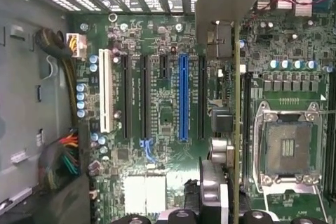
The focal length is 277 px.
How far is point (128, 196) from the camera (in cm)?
30.4
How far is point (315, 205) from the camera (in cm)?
31.5
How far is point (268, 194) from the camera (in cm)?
29.7
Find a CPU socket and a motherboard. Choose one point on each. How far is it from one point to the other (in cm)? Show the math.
CPU socket: at (285, 146), depth ~ 30.7 cm
Motherboard: at (159, 119), depth ~ 30.2 cm
Gap in the image plane ~ 14.3 cm
Depth gap = 30.7 - 30.2 = 0.5 cm
Straight-line distance = sqrt(gap in the image plane**2 + depth gap**2) = sqrt(14.3**2 + 0.5**2) = 14.3 cm
